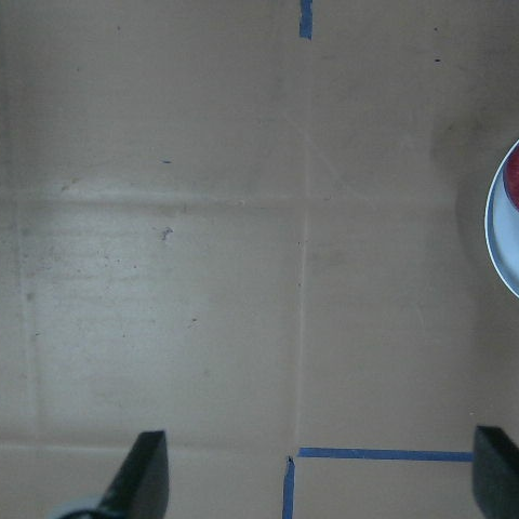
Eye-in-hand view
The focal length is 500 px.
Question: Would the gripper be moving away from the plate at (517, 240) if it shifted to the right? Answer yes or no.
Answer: no

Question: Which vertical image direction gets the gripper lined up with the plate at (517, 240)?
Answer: up

